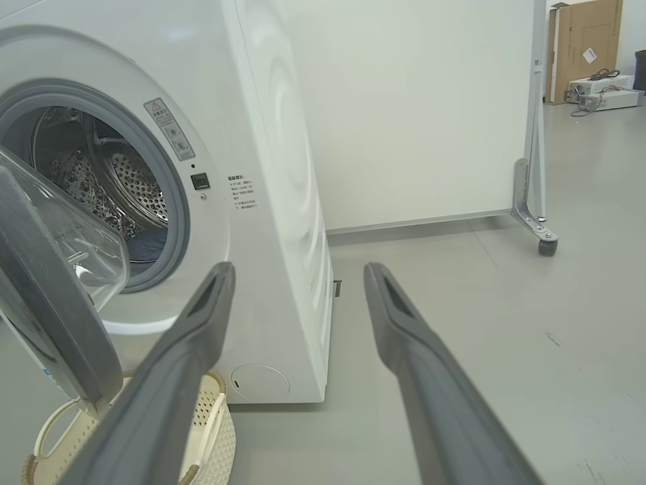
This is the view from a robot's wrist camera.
Tell me if point x=537, y=448 is nearer to the camera than 1000mm. yes
Tell me if the cardboard box at pixel x=586, y=48 is nearer to the camera than 2000mm. no
Tell me if the caster at pixel x=545, y=246 is nearer to the camera than 700mm. no
Tell me if point x=216, y=462 is nearer to the camera than 670mm. yes
Tell me if point x=536, y=51 is nearer to the camera than 2000mm. yes
